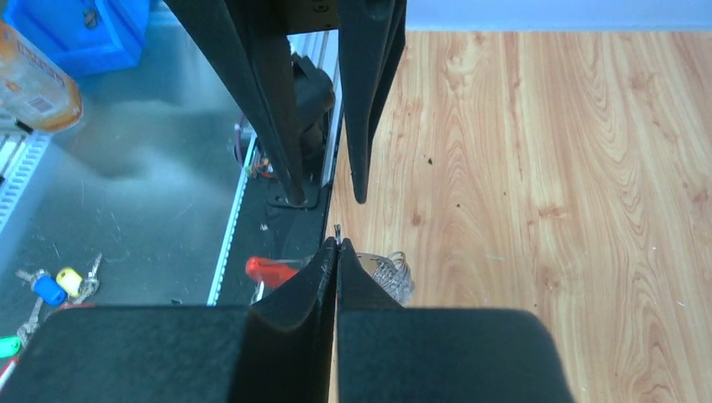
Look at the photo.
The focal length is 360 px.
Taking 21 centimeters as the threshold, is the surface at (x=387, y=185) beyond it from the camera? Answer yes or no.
yes
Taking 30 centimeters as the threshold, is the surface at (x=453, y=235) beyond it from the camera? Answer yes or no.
yes
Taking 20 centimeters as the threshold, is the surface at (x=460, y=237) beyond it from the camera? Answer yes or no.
yes
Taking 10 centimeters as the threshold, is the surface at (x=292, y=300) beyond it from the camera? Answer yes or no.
no
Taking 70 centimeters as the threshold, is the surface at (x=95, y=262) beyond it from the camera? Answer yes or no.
no
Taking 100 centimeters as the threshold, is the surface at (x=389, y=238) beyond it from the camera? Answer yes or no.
no
